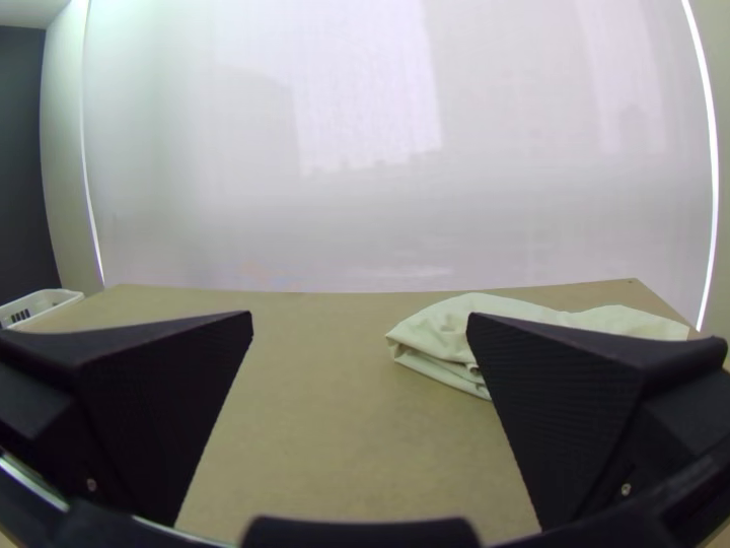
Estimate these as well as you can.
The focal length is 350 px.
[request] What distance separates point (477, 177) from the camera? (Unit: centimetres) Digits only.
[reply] 60.6
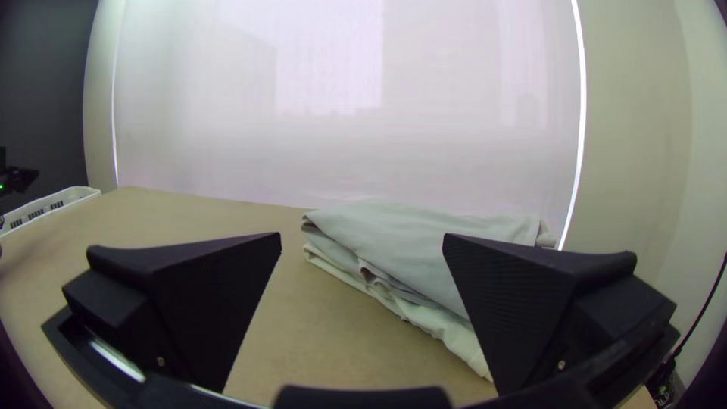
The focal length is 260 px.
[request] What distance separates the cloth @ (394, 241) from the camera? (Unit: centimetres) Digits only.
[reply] 27.6
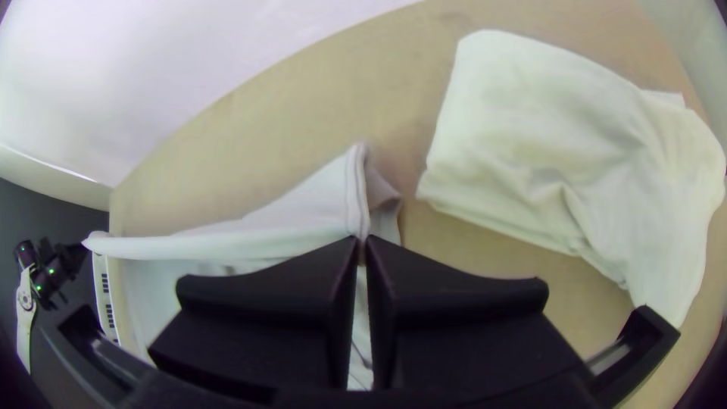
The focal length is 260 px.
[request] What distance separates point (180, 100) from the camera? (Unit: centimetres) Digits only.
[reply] 43.3
